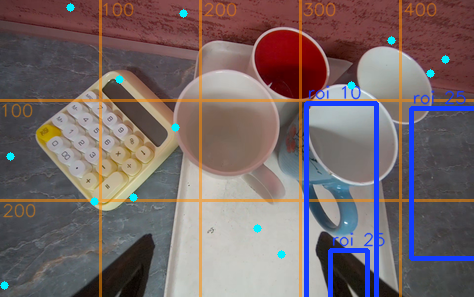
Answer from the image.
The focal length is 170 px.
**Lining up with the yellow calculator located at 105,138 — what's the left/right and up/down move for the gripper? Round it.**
0.15m left, 0.01m up

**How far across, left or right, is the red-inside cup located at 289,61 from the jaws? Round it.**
0.07m right

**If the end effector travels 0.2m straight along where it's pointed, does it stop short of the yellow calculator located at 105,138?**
no

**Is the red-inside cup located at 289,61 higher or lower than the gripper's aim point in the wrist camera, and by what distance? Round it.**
0.08m up

